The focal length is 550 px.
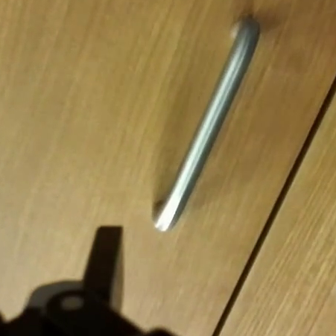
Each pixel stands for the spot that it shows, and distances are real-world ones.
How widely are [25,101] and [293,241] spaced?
0.484 feet

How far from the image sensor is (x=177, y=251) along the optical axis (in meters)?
0.272

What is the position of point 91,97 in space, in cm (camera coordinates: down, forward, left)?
(-3.3, 26.0, 3.6)

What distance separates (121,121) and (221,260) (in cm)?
8.5

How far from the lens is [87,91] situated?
260 mm

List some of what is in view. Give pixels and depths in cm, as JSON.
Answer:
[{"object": "cabinet pull handle", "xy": [208, 124], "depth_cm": 23.2}]

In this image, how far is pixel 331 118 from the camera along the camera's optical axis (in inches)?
10.47

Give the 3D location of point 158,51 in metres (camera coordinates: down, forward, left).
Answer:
(-0.055, 0.259, 0.005)

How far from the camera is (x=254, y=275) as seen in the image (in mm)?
276

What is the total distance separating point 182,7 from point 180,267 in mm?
126

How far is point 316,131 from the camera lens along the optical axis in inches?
10.52

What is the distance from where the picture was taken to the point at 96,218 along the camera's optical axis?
0.268 meters

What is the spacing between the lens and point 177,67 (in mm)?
260

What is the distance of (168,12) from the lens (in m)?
0.256

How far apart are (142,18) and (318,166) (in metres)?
0.111
